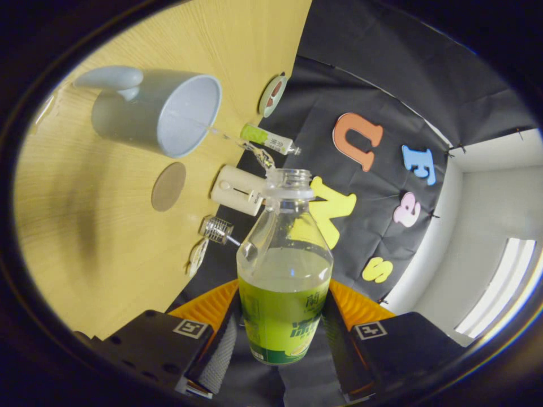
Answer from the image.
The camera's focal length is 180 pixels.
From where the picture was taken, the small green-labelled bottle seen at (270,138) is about 21.9 inches away.
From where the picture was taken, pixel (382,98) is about 29.3 inches away.
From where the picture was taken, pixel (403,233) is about 37.2 inches away.
